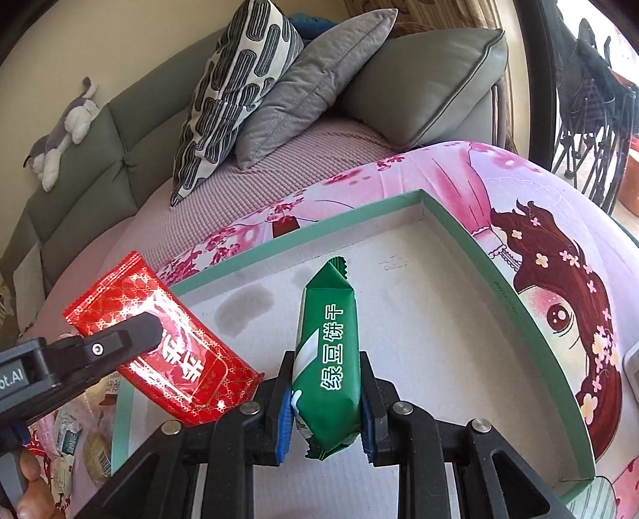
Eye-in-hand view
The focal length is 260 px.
Prompt: In terms of distance to the camera, which is greater: the tray located at [467, 240] or the green biscuit packet located at [331, 364]? Reply in plain English.
Response: I'd go with the tray.

Prompt: Distance of point [241, 444] from the lens? Reply in plain English.
Response: Around 0.057 m.

Prompt: How far is the tray located at [467, 240] located from the green biscuit packet located at [331, 364]? Reply in plain English.
Response: About 0.124 m, straight-line.

Prompt: Find out if point [529, 226] is farther than 0.085 m from the camera
Response: Yes.

Prompt: distance from camera to point [413, 333]? Reply in plain English.
Response: It's roughly 0.147 m from the lens.

Prompt: Give me the range from the camera to point [328, 494]. Reply in plain English.
Response: The camera is 0.095 m from point [328, 494].

